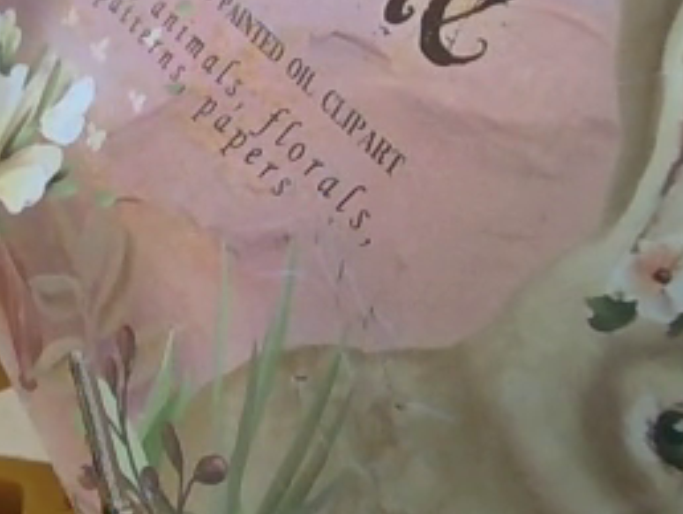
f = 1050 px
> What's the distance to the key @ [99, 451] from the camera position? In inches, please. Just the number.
5
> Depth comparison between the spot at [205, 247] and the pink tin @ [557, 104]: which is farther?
spot at [205, 247]
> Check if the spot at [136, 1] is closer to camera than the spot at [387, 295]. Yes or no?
no
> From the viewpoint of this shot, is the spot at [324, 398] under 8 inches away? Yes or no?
yes
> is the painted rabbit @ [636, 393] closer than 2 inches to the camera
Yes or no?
no
